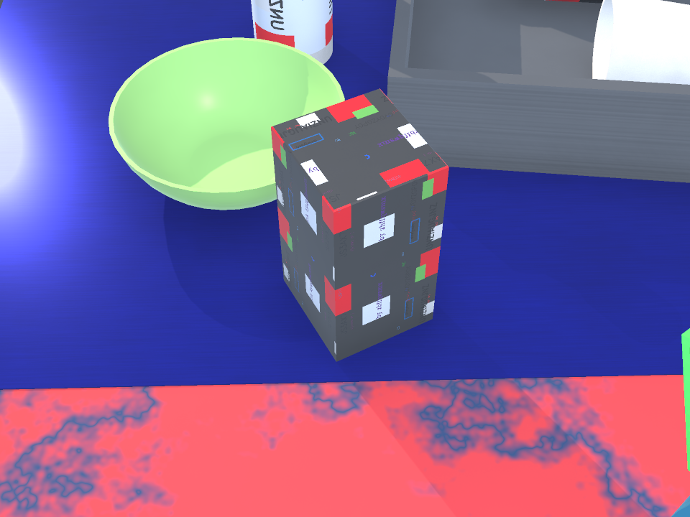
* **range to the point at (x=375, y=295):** 51.9 cm
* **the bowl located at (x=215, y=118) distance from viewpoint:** 67.6 cm
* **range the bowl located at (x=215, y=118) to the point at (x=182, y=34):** 11.7 cm
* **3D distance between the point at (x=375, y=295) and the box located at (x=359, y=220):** 6.6 cm
